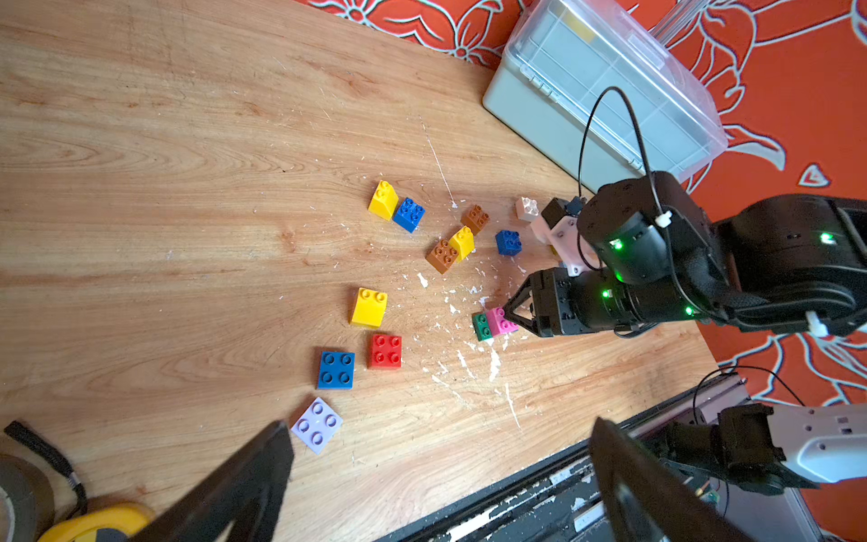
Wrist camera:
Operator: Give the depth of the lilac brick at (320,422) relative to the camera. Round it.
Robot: 27 centimetres.
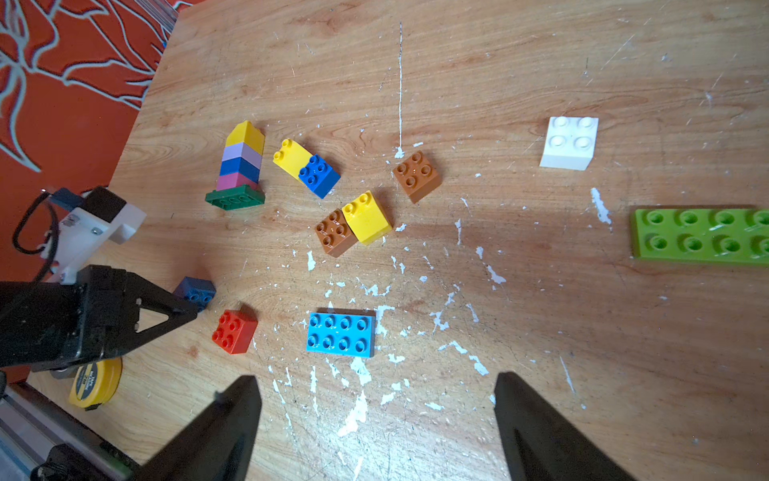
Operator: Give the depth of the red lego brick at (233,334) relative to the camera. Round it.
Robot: 27 centimetres.
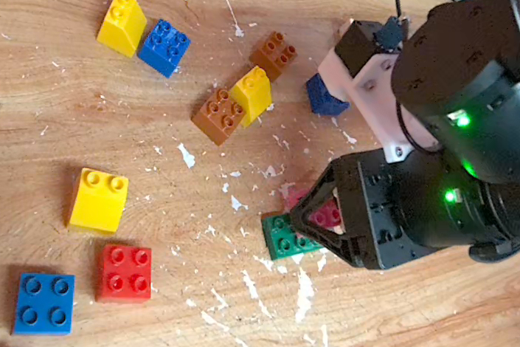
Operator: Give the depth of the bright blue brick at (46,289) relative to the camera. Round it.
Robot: 30 centimetres.
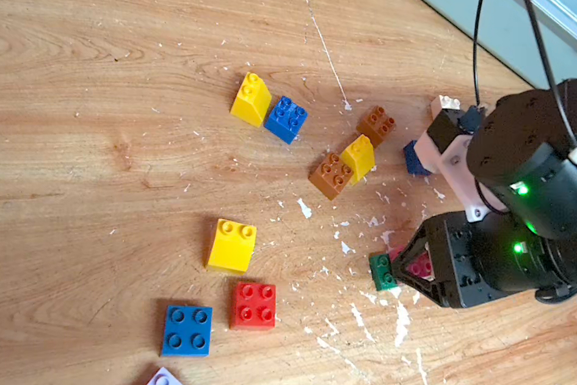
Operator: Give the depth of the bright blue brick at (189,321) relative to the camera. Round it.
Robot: 30 centimetres.
